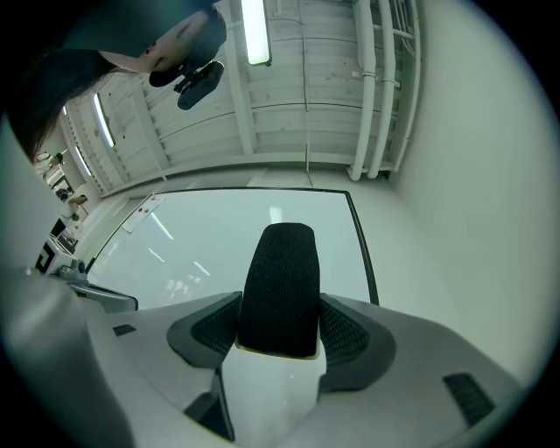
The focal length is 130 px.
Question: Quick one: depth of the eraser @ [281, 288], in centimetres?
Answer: 9.7 cm

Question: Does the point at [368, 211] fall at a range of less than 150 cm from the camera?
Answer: Yep

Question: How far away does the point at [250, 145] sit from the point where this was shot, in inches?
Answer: 52.6 in

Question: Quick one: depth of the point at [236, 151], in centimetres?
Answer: 157.7 cm

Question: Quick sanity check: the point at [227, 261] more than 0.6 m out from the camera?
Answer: Nope

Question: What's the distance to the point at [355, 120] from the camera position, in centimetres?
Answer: 109.8 cm

